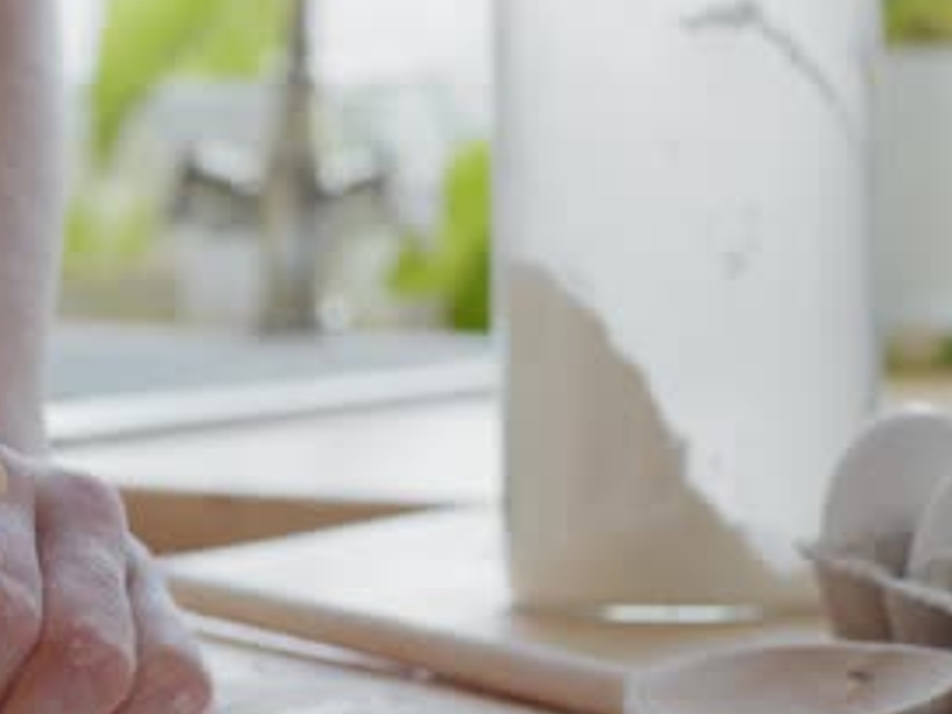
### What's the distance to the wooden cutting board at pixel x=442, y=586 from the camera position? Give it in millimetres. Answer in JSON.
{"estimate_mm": 1255}

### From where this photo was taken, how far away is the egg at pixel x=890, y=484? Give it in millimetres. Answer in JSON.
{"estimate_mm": 1070}

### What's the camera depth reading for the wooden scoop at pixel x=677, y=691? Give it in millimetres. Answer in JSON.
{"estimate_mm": 1047}

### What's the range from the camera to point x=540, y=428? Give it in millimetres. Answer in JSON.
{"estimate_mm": 1200}

